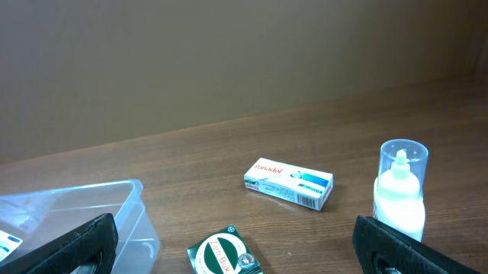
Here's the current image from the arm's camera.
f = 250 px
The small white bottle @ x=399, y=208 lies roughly 14.7 cm from the fingertips.
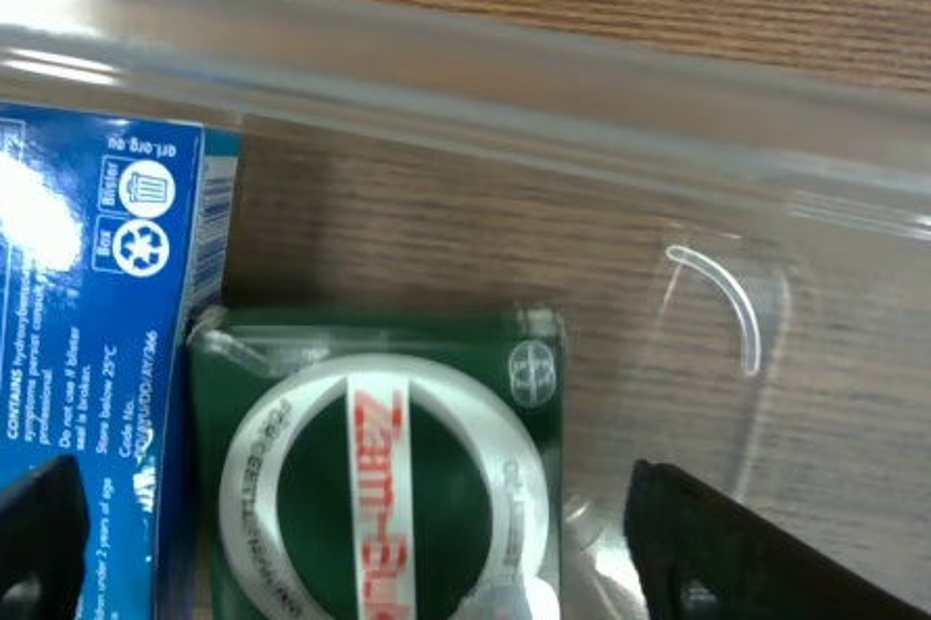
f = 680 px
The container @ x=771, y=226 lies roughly 9.7 cm from the fingertips.
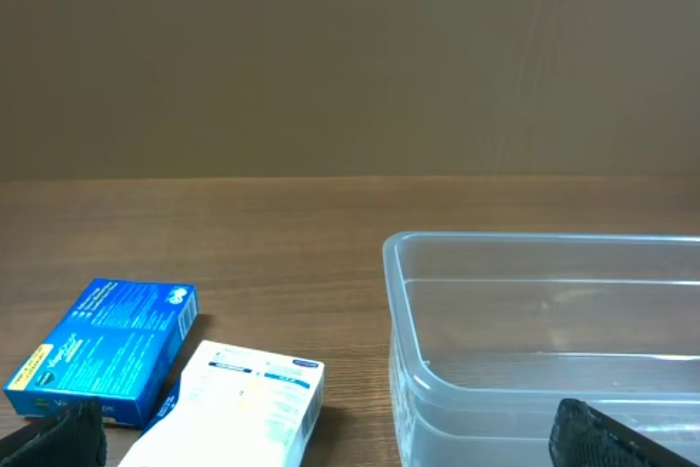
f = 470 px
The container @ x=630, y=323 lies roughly 32.0 cm from the fingertips.
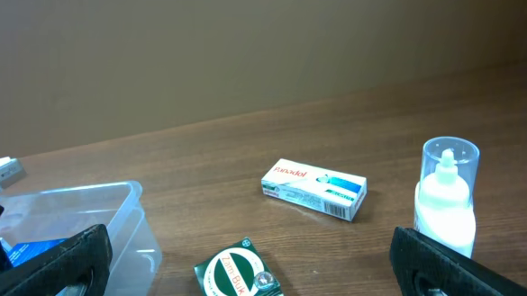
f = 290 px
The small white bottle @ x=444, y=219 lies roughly 14.7 cm from the fingertips.
